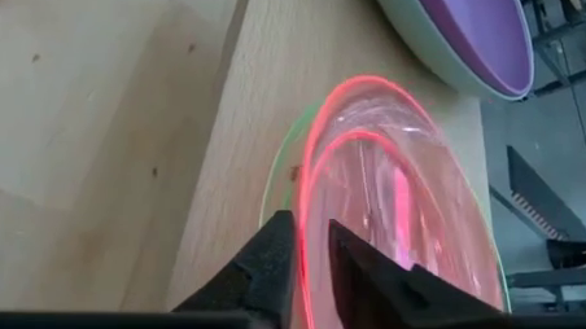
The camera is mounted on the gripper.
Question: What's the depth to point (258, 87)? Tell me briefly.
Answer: I'd estimate 15.1 cm.

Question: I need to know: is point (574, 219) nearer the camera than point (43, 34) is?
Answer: nope

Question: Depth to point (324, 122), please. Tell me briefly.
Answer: That's 15.0 cm.

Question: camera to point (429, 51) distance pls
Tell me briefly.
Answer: About 21.0 cm from the camera.

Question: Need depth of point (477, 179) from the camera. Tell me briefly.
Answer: I'd estimate 25.2 cm.

